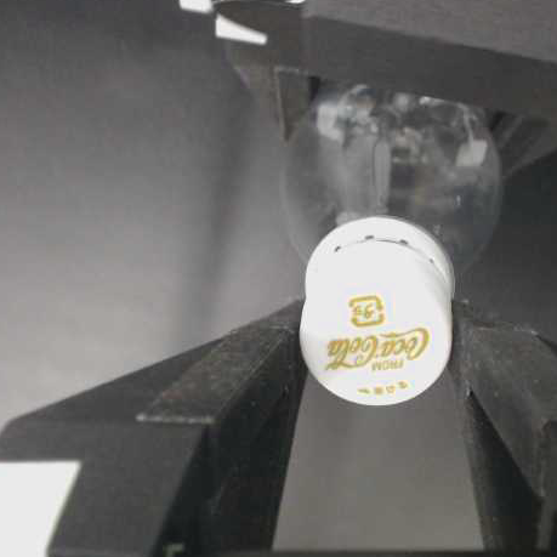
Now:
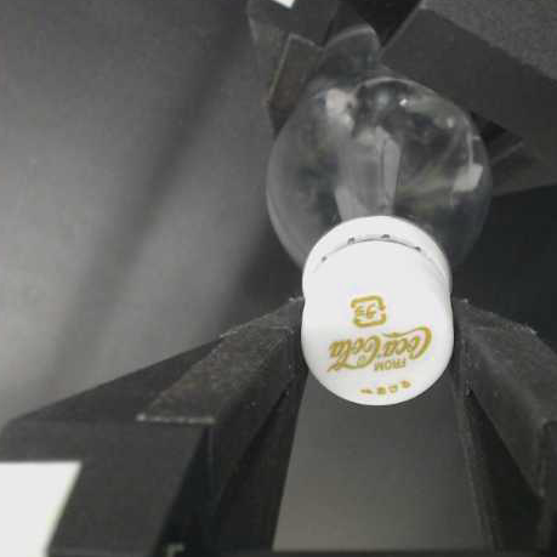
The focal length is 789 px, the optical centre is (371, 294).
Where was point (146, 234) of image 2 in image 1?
[218, 285]
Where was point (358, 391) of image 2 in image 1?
[356, 391]
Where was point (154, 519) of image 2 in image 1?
on the gripper
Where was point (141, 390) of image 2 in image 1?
on the gripper
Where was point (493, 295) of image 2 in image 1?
out of view
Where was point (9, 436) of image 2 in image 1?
on the gripper
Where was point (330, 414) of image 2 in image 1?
[433, 417]
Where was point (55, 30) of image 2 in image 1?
[92, 120]
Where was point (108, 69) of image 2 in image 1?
[146, 143]
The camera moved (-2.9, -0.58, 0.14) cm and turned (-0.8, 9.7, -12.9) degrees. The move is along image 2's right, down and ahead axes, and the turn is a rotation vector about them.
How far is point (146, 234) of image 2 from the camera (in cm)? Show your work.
In image 1: (218, 285)
Lens distortion: small
Without the rotation = (218, 285) rotated by (0.8, -9.7, 12.9) degrees = (82, 222)
Shift in x = 82 - 146 = -64 px
Pixels from centre = 82 - 371 = -289 px
Depth = (focal length * move right - pixels from centre * move ahead) / shift = (789 * (-2.9) - (-289) * 0.14) / (-64) = (-2288.1 - (-40.46)) / (-64) = -2247.64 / (-64) = 35.1 cm
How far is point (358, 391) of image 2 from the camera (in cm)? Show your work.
In image 1: (356, 391)
Lens distortion: small
Without the rotation = (356, 391) rotated by (0.8, -9.7, 12.9) degrees = (201, 361)
Shift in x = 201 - 358 = -157 px
Pixels from centre = 201 - 371 = -170 px
Depth = (focal length * move right - pixels from centre * move ahead) / shift = (789 * (-2.9) - (-170) * 0.14) / (-157) = (-2288.1 - (-23.8)) / (-157) = -2264.3 / (-157) = 14.4 cm
